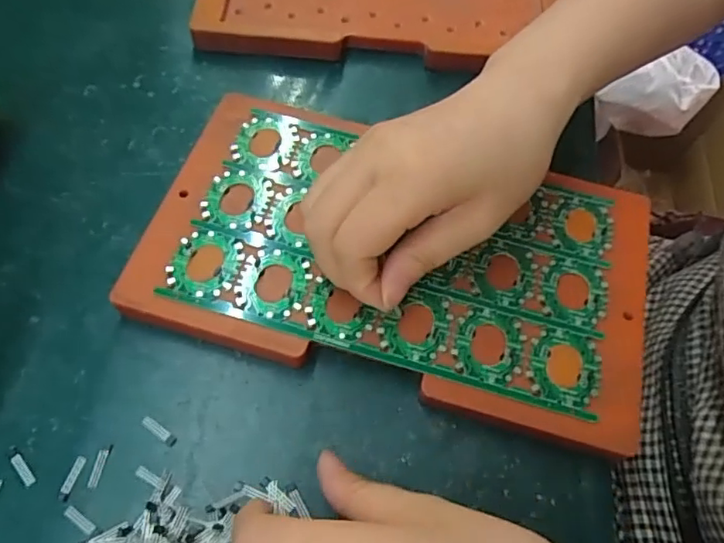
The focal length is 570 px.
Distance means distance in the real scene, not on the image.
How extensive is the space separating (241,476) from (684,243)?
0.35m

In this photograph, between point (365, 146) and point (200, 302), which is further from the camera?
point (200, 302)

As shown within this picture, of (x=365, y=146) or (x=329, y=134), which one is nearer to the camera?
(x=365, y=146)

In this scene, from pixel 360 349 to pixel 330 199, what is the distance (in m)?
0.07

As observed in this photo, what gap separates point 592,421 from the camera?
0.24 m

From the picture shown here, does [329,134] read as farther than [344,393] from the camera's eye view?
Yes

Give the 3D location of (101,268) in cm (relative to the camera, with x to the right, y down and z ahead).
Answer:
(-12.9, -0.1, 28.2)

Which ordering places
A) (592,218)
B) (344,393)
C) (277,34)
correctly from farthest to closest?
(277,34) → (592,218) → (344,393)

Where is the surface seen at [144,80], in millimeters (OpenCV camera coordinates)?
(-132, -115, 344)

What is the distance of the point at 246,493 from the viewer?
235mm

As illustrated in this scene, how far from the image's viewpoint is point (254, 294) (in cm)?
26.3

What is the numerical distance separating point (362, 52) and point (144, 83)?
136 millimetres

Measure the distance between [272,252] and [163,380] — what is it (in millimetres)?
77

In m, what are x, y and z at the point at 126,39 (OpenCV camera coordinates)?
(-0.149, -0.147, 0.361)

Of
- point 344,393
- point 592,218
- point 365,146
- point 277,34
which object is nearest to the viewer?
point 365,146

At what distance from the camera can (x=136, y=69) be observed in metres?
0.35

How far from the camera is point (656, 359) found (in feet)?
1.07

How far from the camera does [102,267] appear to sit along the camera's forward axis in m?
0.28

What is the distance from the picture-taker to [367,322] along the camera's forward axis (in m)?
0.26

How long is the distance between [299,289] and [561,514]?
0.487 feet

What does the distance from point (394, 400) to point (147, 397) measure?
0.11 metres

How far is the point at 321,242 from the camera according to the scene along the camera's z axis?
238 millimetres

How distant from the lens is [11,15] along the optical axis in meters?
0.36
